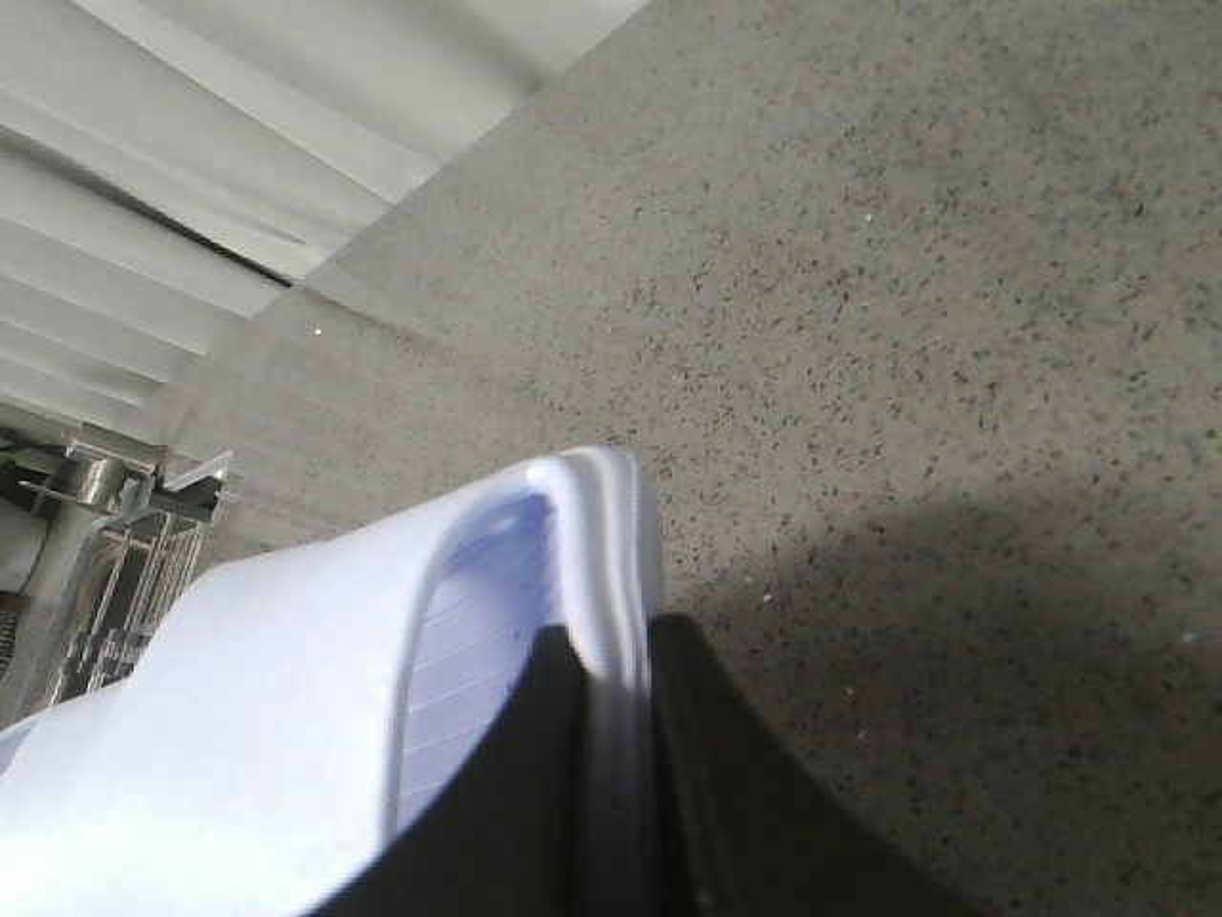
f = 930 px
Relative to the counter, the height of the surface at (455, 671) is 13 cm.
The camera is 22 cm above the counter.
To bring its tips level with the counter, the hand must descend 14 cm.
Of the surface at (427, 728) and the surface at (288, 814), the surface at (288, 814) is higher.
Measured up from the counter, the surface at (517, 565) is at 13 cm.
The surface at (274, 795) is 15 cm above the counter.
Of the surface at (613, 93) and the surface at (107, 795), the surface at (613, 93) is lower.
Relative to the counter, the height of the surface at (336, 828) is 15 cm.
